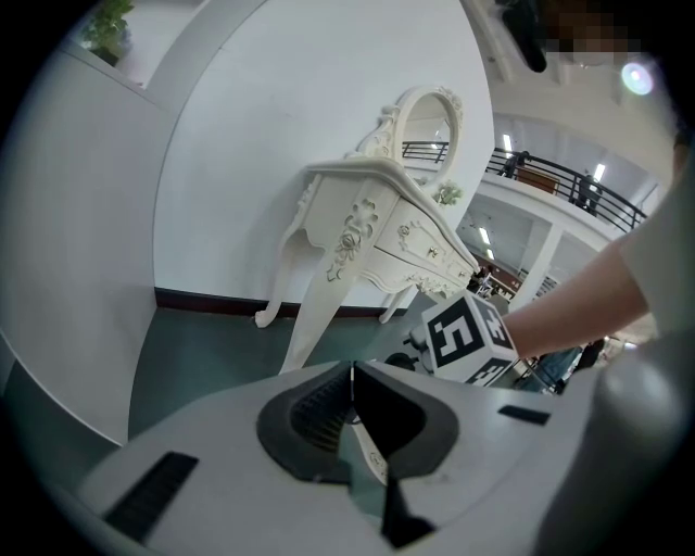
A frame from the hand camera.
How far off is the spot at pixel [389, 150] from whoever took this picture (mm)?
615 millimeters
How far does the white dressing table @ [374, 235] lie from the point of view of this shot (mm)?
330 millimeters
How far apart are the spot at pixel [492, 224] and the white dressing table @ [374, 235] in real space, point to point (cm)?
494.3 centimeters
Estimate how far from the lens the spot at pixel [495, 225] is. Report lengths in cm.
325.1 centimeters
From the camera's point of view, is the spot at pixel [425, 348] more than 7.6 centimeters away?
Yes
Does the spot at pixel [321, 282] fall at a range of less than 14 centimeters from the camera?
No
